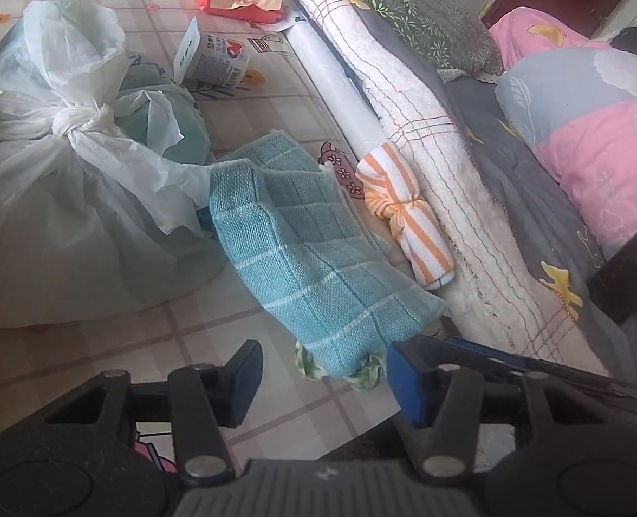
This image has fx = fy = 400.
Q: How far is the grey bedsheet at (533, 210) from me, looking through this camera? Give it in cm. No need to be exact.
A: about 46 cm
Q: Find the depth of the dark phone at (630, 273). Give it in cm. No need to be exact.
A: about 41 cm
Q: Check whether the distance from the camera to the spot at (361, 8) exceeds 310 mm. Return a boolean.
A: true
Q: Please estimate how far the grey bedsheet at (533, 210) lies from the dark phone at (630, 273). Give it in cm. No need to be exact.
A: about 16 cm
